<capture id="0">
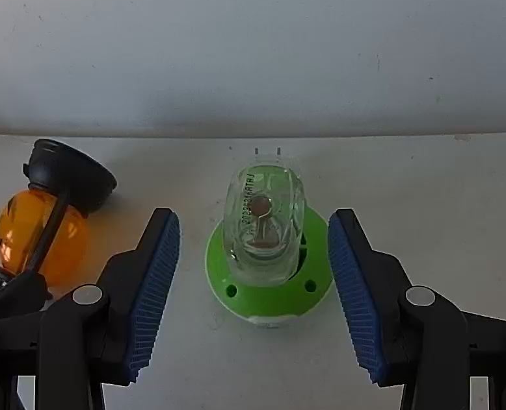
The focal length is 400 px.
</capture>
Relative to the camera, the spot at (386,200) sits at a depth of 22 cm.
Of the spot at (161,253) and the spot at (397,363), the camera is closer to the spot at (397,363).
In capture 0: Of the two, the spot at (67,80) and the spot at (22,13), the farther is the spot at (67,80).
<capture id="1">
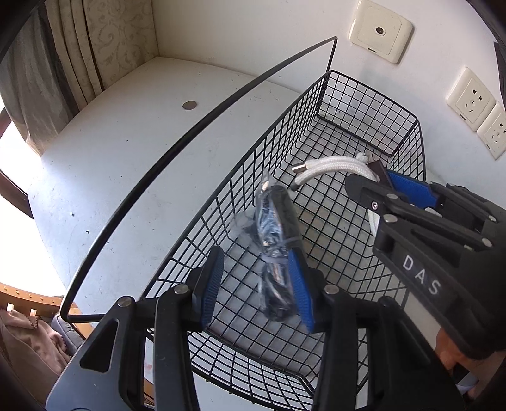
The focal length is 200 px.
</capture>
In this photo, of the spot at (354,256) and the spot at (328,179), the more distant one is the spot at (328,179).
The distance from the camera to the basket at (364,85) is 20 cm.
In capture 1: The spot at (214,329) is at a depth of 16 cm.
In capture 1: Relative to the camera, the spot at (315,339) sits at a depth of 16 cm.
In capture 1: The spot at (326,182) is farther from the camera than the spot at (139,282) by 7 cm.
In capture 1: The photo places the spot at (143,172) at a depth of 23 cm.
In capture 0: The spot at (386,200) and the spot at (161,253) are 15 cm apart.
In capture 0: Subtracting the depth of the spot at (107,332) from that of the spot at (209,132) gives 18 cm.
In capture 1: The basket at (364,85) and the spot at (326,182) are 15 cm apart.
